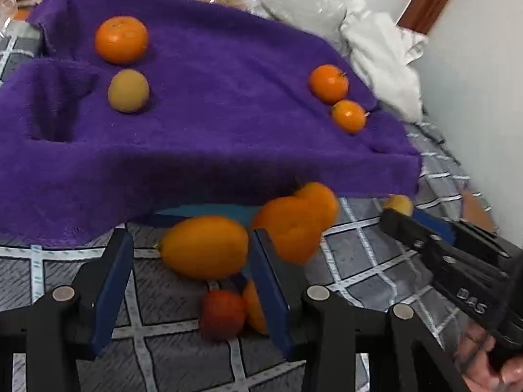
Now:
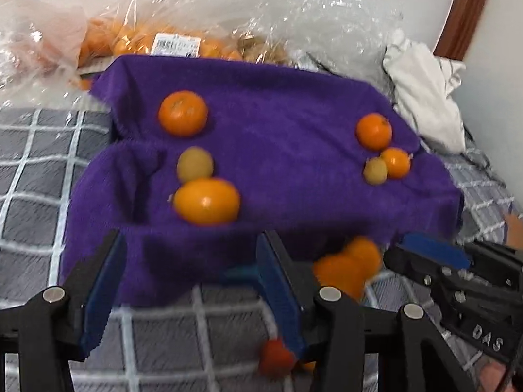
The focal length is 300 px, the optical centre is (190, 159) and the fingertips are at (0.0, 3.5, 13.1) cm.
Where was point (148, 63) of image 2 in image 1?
out of view
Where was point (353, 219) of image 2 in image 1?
[303, 164]
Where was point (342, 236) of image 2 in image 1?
[292, 179]
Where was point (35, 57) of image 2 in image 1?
out of view
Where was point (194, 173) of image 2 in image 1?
[127, 94]
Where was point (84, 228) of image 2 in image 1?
out of view
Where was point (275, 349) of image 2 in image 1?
[217, 303]
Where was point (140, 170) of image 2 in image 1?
[67, 90]
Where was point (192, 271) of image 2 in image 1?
[118, 205]
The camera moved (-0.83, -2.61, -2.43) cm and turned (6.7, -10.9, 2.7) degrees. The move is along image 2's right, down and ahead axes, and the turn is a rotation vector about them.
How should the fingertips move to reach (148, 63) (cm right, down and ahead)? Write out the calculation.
In image 1: out of view, so can't triangulate
Estimated depth ≈ 29.1 cm
Right of the camera ≈ -4.3 cm
Down from the camera ≈ -9.7 cm
From the fingertips = (right, down, depth) − fingertips = (-4.3, -9.7, 29.1) − (0.0, 3.5, 13.1) = (-4.3, -13.2, 16.0) cm
Would the fingertips close on that exact spot? no
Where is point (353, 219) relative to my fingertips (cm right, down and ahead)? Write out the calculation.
In image 1: (303, 164)
Lens distortion: too large to triangulate
Estimated depth ≈ 17.6 cm
Right of the camera ≈ 10.9 cm
Down from the camera ≈ 4.0 cm
From the fingertips = (right, down, depth) − fingertips = (10.9, 4.0, 17.6) − (0.0, 3.5, 13.1) = (10.9, 0.5, 4.5) cm
Would the fingertips close on that exact spot? no
